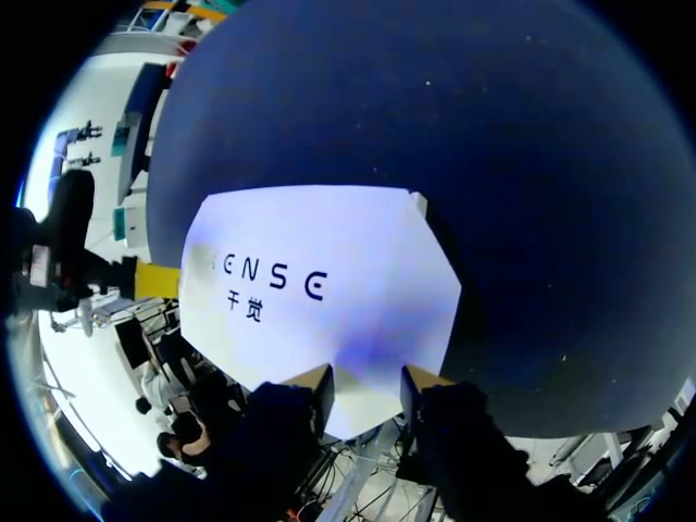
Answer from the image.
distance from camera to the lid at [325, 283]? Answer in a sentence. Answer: Along the camera's viewing axis, the lid at [325, 283] is 4.6 inches out.
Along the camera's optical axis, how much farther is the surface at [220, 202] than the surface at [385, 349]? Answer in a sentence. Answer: Seen from the camera, the surface at [220, 202] lies further off than the surface at [385, 349] by about 2.3 inches.
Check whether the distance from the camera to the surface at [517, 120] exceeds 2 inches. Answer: yes
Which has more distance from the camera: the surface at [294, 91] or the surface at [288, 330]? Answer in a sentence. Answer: Out of the surface at [288, 330] and the surface at [294, 91], the one further from the camera is the surface at [294, 91].
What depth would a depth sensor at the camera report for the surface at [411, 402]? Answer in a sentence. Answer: The surface at [411, 402] appears at a camera distance of 3.3 inches.
